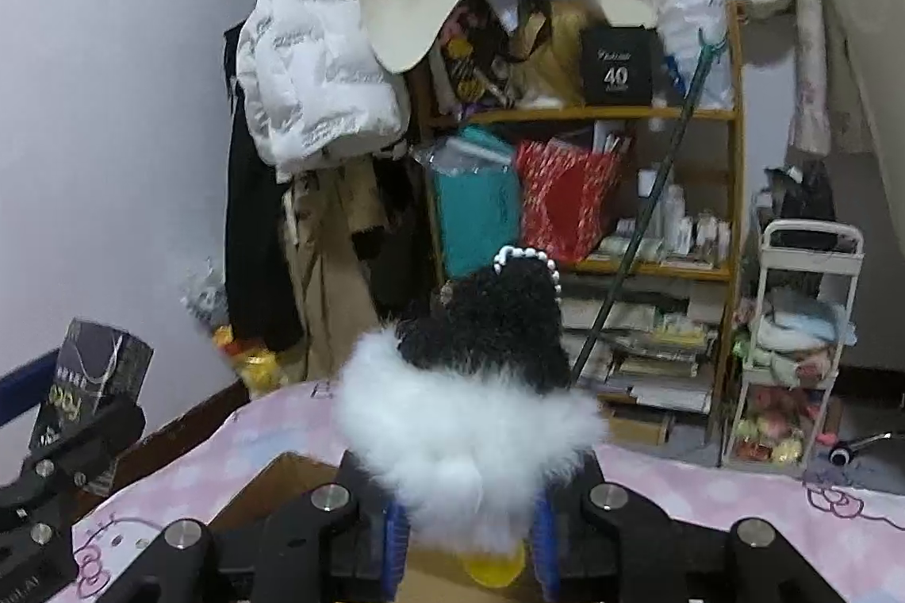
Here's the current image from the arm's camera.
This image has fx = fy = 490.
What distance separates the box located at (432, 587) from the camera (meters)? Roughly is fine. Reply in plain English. The estimated depth of the box located at (432, 587) from the camera is 0.33m.
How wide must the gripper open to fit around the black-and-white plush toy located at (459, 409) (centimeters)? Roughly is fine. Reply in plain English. To fit around the black-and-white plush toy located at (459, 409), the fingers should spread 4cm.
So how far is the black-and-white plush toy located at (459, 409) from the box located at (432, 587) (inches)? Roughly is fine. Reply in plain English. Measured in 3D, the distance from the black-and-white plush toy located at (459, 409) to the box located at (432, 587) is 13in.
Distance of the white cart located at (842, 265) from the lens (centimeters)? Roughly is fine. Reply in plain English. The estimated depth of the white cart located at (842, 265) from the camera is 64cm.
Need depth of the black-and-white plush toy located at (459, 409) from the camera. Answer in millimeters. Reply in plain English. The estimated depth of the black-and-white plush toy located at (459, 409) from the camera is 86mm.
